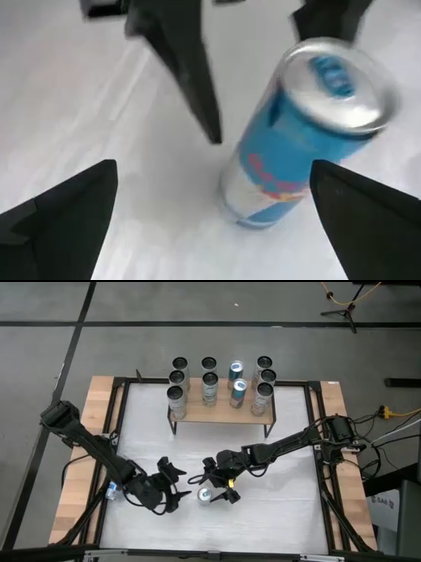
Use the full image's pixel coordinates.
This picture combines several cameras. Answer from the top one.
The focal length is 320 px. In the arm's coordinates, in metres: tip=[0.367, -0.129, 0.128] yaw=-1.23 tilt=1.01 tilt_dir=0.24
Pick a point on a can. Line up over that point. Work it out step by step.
Can: pixel (296, 134)
Where the gripper would land: (166, 262)
Error right in the image ~ 0.043 m
Error up in the image ~ 0.027 m
Image right, in the arm's axes = (cos(yaw), sin(yaw)) = (cos(-1.23), sin(-1.23)) = (0.334, -0.942)
Image up, in the arm's axes = (-sin(yaw), cos(yaw)) = (0.942, 0.334)
Move = error right * image right + error up * image up = 0.043 * (0.334, -0.942) + 0.027 * (0.942, 0.334) = (0.040, -0.031) m
Target = tip + move = (0.367, -0.129) + (0.040, -0.031) = (0.407, -0.160) m
Length of the move = sqrt(0.040**2 + (-0.031)**2) = 0.051 m
Lined up before the move (within 0.02 m)? 0.051 >= 0.02, so no
